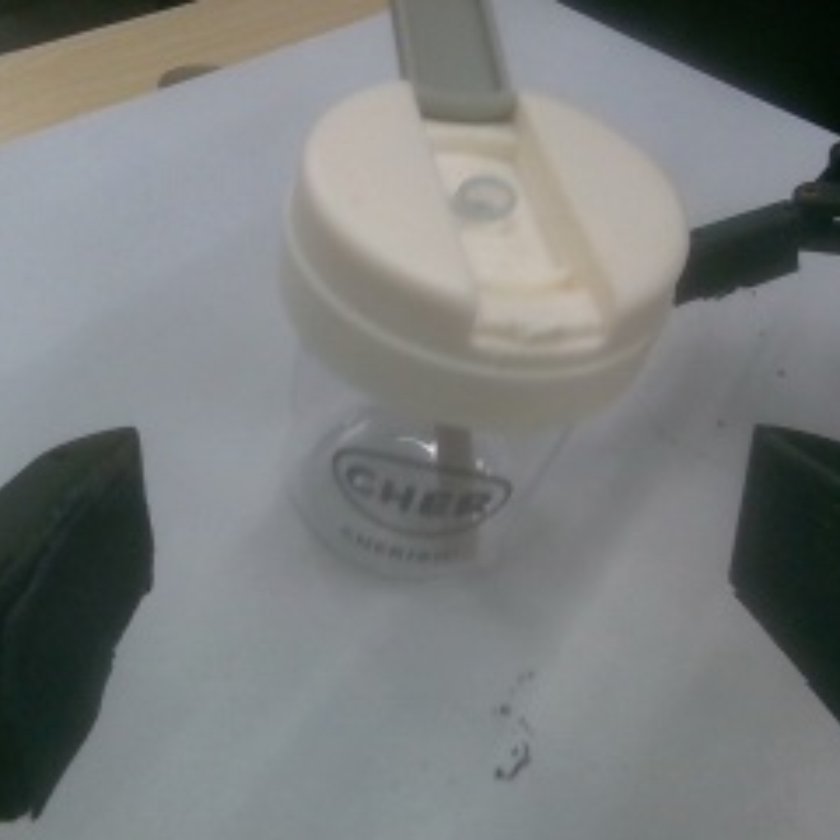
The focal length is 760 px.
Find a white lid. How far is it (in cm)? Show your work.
Location: (488, 236)
Edges: (289, 243), (676, 275)
Size in pixels = √((676 − 289)² + (275 − 243)²) = 388 px
Physical size ≈ 7.2 cm
Distance = focal length × physical size / size in pixels = 760 × 7.2 / 388 = 14.1 cm
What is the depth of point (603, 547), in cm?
23.9
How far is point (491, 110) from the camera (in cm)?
16.8
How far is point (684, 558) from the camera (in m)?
0.241
